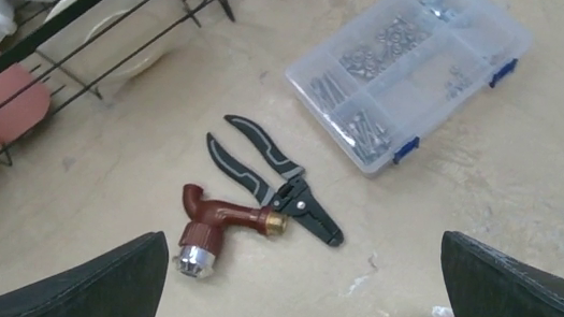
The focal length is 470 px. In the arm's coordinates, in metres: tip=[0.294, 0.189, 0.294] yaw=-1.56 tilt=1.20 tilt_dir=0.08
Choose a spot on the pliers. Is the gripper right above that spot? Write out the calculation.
Pliers: at (292, 200)
Going straight down, the gripper lands at: (364, 311)
Error right in the picture ≈ -0.060 m
Error up in the picture ≈ 0.098 m
Picture right, in the arm's axes = (cos(yaw), sin(yaw)) = (cos(-1.56), sin(-1.56)) = (0.011, -1.000)
Picture up, in the arm's axes = (-sin(yaw), cos(yaw)) = (1.000, 0.011)
Move = error right * picture right + error up * picture up = -0.060 * (0.011, -1.000) + 0.098 * (1.000, 0.011) = (0.097, 0.061) m
Target = tip + move = (0.294, 0.189) + (0.097, 0.061) = (0.391, 0.250) m
Length of the move = sqrt(0.097^2 + 0.061^2) = 0.115 m
Lined up (within 0.02 m)? 0.115 >= 0.02, so no
